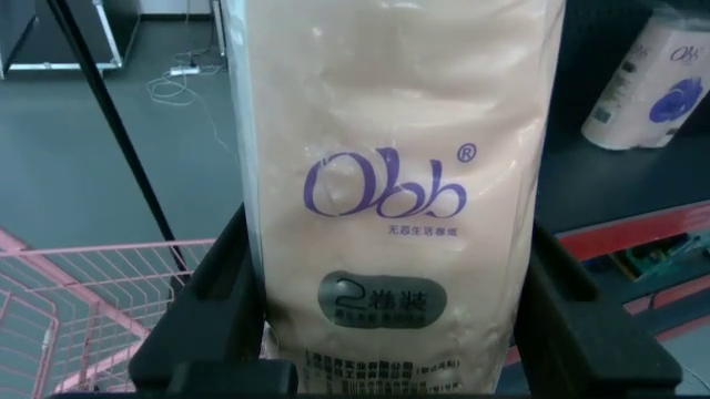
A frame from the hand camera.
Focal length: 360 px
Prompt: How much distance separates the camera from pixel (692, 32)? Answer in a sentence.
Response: Relative to the camera, pixel (692, 32) sits at a depth of 0.49 m.

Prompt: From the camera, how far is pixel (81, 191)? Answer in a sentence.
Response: The distance from the camera to pixel (81, 191) comes out to 1.61 m.

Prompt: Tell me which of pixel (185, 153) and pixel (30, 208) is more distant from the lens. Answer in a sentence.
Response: In terms of distance to the camera, between pixel (185, 153) and pixel (30, 208) the larger belongs to pixel (185, 153).

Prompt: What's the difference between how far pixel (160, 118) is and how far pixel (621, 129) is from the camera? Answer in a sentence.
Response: Compared with pixel (621, 129), pixel (160, 118) is farther from the lens by 1.41 m.

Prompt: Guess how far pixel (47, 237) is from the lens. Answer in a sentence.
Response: In camera coordinates, pixel (47, 237) has a depth of 1.44 m.

